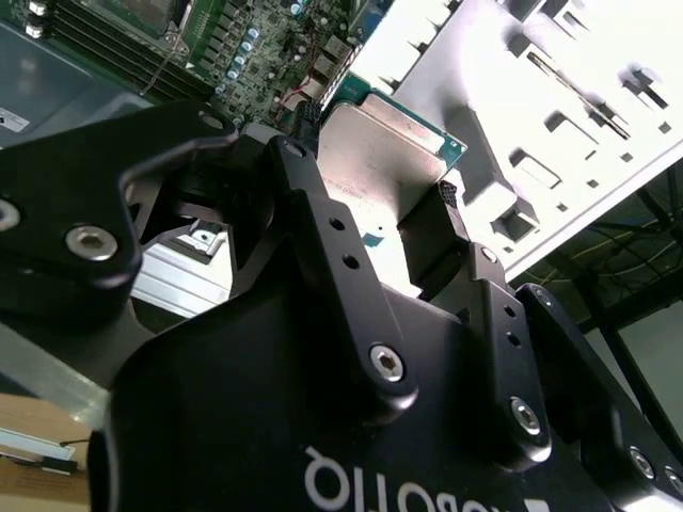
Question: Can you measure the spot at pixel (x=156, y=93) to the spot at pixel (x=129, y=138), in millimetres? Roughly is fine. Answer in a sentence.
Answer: My estimate is 350 millimeters.

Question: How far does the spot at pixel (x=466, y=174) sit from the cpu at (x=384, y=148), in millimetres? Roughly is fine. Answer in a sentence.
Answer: It comes to 214 millimeters.

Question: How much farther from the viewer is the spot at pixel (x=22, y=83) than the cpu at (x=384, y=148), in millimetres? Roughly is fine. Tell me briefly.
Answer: By about 213 millimeters.

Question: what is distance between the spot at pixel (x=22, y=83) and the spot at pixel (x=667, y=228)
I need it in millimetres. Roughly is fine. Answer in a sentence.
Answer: I'd say 1379 millimeters.

